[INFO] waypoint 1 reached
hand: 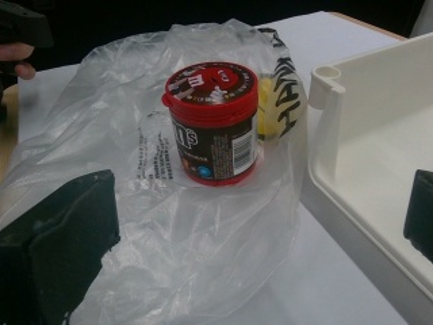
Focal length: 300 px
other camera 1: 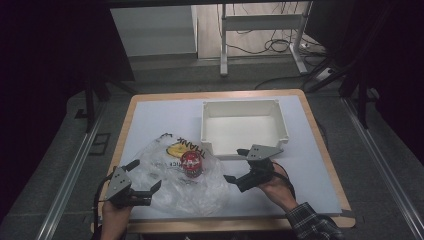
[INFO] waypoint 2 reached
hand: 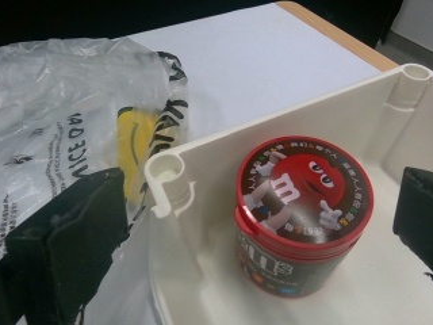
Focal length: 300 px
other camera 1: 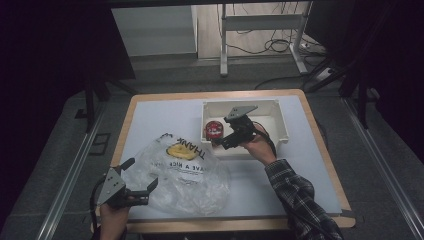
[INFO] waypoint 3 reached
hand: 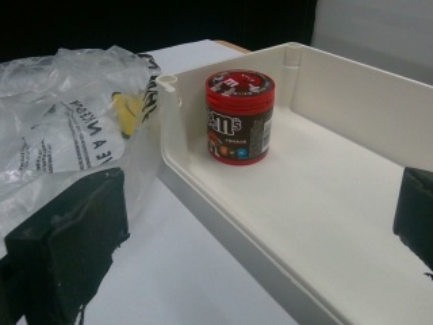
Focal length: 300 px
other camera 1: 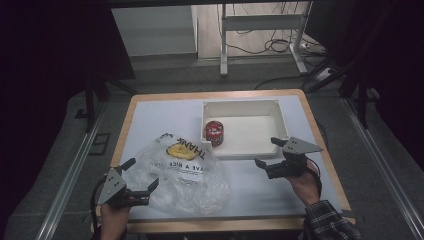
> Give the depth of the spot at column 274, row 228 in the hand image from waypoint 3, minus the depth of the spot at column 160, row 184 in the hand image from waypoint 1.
0.031 m.
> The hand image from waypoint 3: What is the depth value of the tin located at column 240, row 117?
0.256 m.
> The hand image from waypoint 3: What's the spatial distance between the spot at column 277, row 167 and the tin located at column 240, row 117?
0.070 m.
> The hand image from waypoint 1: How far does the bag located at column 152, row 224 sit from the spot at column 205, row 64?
0.123 m.
